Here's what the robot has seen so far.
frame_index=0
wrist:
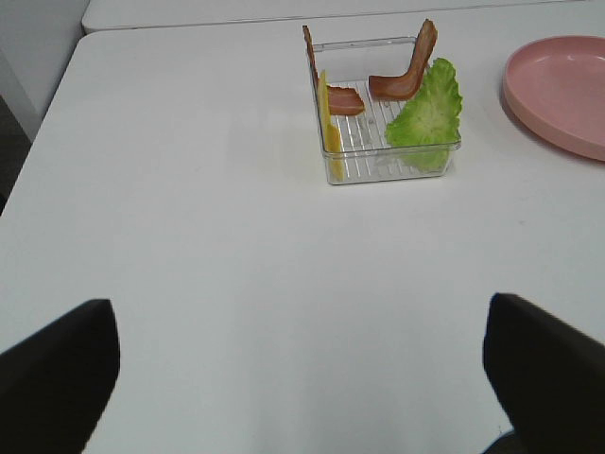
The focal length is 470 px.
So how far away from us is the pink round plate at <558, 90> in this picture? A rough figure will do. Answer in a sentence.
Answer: I'd estimate 56 centimeters.
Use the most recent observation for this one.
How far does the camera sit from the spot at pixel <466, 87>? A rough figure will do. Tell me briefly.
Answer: Approximately 57 centimeters.
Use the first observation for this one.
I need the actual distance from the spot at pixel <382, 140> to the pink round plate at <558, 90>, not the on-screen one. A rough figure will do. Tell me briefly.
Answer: Just about 23 centimeters.
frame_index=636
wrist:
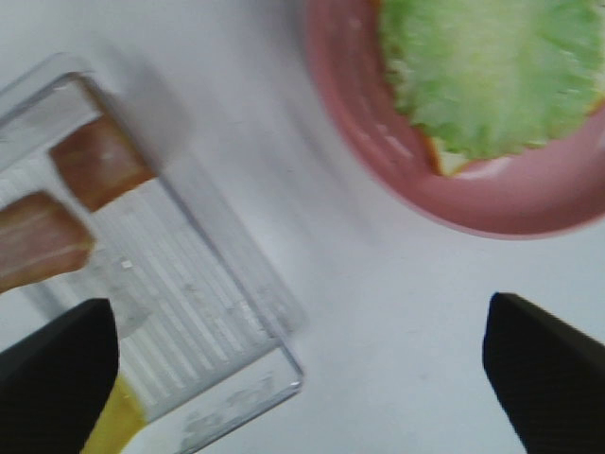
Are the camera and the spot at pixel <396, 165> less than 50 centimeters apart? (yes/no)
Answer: yes
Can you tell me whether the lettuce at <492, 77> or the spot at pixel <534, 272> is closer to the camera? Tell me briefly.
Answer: The lettuce at <492, 77>, it seems.
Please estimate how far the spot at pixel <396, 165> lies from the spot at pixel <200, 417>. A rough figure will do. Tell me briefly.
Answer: Roughly 18 centimeters in a straight line.
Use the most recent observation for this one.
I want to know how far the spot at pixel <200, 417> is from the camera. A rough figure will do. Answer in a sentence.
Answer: The camera is 27 centimeters from the spot at pixel <200, 417>.
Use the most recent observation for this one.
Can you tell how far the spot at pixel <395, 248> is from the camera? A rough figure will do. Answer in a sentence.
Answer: It's 28 centimeters away.
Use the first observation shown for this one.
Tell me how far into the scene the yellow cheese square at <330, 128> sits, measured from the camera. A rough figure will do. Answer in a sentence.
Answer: It's roughly 46 centimeters from the lens.
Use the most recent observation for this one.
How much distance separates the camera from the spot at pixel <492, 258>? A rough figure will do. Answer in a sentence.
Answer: The camera is 28 centimeters from the spot at pixel <492, 258>.
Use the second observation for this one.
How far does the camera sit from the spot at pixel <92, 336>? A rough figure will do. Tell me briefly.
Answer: Roughly 11 centimeters.
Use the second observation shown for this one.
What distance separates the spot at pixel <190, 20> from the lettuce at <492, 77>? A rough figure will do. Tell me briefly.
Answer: About 17 centimeters.
